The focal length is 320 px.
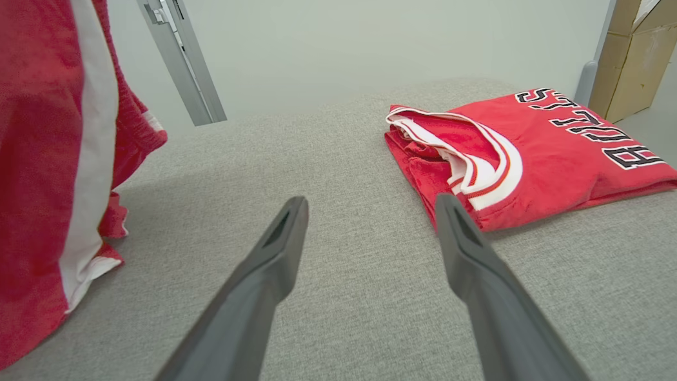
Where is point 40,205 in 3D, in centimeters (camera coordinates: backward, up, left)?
(-17.7, -0.8, 16.3)

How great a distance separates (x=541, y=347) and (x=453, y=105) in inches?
14.69

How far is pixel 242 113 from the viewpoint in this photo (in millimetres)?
751

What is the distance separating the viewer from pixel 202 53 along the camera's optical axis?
661 mm

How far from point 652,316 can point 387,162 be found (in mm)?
213

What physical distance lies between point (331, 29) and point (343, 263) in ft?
1.958

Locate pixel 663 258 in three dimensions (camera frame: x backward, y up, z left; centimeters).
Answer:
(-19.3, -4.6, -21.5)

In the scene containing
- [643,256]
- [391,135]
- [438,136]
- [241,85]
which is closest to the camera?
[643,256]

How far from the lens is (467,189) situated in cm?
20.0

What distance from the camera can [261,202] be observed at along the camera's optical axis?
0.903 ft

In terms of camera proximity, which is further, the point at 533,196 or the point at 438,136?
the point at 438,136

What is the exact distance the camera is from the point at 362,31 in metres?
0.678

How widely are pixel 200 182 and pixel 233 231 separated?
3.37 inches

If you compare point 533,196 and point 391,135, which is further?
point 391,135

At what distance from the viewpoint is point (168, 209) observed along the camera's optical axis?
0.285 metres

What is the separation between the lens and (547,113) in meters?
0.295

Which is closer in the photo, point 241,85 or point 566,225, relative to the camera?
point 566,225

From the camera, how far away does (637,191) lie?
232mm

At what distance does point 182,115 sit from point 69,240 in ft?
1.969

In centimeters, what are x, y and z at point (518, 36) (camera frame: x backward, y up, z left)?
(-73.2, 37.7, -43.9)

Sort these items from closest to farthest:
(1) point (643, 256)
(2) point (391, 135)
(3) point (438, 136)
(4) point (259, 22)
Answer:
(1) point (643, 256) → (3) point (438, 136) → (2) point (391, 135) → (4) point (259, 22)

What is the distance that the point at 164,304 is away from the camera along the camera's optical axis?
0.212 m
